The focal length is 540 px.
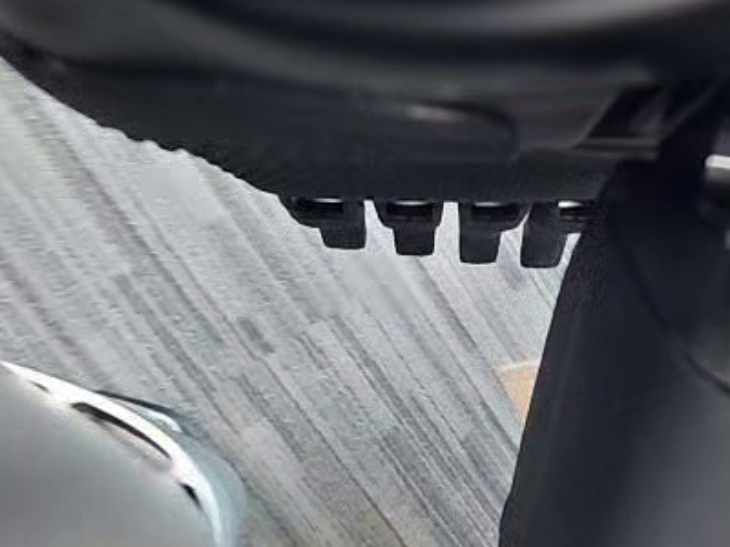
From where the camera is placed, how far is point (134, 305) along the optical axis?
0.581 m

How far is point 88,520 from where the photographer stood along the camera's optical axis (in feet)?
0.593

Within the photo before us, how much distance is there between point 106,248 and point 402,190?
0.562 meters

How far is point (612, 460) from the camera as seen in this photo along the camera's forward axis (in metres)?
0.046

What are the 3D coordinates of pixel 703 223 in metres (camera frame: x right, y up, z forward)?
(0.027, 0.004, 0.041)

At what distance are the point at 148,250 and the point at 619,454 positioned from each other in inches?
23.64

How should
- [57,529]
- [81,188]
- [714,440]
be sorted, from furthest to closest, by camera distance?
[81,188], [57,529], [714,440]

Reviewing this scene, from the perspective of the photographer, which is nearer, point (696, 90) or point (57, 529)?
point (696, 90)

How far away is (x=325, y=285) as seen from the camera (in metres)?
0.652

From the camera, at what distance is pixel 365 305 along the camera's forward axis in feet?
2.182

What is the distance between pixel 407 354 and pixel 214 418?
22.9cm

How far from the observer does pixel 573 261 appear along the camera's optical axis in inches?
2.27

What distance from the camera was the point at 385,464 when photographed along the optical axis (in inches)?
24.93

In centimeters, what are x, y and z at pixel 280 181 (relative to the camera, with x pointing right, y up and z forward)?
(-1.2, 1.3, 8.5)

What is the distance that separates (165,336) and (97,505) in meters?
0.411

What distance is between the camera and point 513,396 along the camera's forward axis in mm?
684

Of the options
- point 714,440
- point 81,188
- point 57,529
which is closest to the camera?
point 714,440

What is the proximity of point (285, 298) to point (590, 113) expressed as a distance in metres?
0.598

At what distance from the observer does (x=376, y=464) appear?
0.630 meters

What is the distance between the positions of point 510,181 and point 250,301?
57.2 cm

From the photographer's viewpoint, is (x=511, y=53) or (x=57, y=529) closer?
(x=511, y=53)

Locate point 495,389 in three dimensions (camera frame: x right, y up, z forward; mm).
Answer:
(174, -155, 703)

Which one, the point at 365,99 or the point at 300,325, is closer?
the point at 365,99
